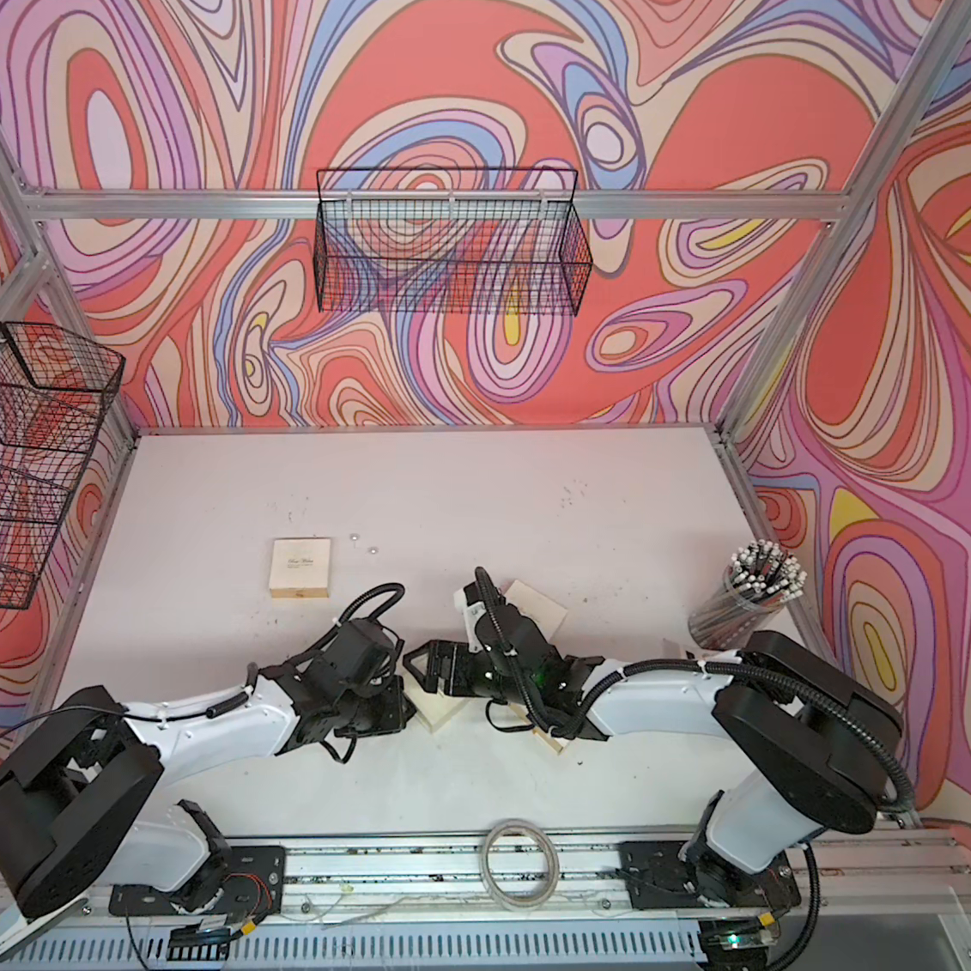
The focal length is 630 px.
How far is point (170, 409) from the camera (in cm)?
122.2
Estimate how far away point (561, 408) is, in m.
1.243
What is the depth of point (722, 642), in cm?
91.1
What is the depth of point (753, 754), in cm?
47.5
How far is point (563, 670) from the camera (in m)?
0.717
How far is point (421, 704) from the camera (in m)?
0.847
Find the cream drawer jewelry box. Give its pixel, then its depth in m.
(299, 567), 0.988 m
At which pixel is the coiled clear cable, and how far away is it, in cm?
(542, 834), 76.2 cm
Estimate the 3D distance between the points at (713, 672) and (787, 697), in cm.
6.3
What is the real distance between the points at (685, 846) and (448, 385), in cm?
80.3
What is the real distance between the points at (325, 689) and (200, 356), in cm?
70.1
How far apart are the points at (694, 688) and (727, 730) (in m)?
0.049
